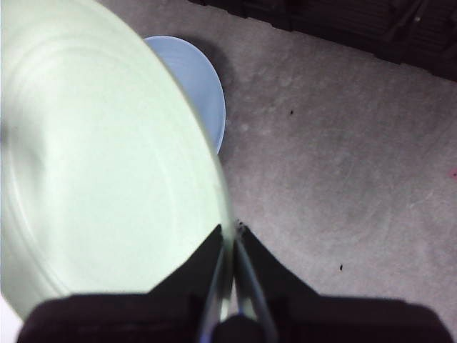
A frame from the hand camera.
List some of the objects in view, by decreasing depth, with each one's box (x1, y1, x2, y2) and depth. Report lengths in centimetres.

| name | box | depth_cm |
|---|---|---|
| light blue plate | [145, 36, 226, 153] | 37.9 |
| black plastic crate | [189, 0, 457, 81] | 28.7 |

